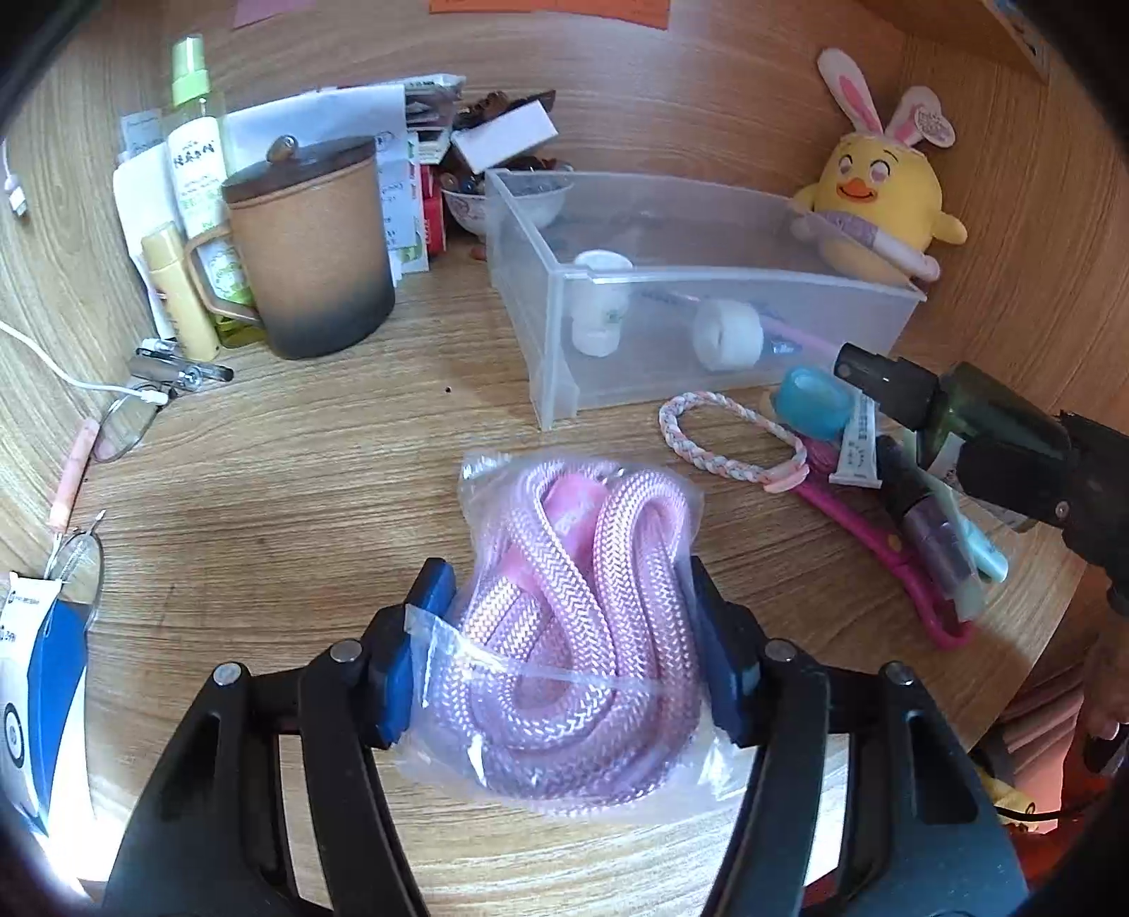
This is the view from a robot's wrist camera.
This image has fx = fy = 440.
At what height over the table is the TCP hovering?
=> around 0.8 inches
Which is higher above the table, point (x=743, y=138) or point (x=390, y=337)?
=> point (x=743, y=138)
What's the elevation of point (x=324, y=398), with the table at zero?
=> around 0.0 inches
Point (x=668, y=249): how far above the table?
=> around 0.6 inches
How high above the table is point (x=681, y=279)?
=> around 2.8 inches
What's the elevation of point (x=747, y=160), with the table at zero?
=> around 3.3 inches
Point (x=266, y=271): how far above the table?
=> around 2.5 inches
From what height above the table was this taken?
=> around 5.6 inches
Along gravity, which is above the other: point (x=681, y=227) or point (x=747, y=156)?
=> point (x=747, y=156)
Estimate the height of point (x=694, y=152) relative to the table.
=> around 3.2 inches
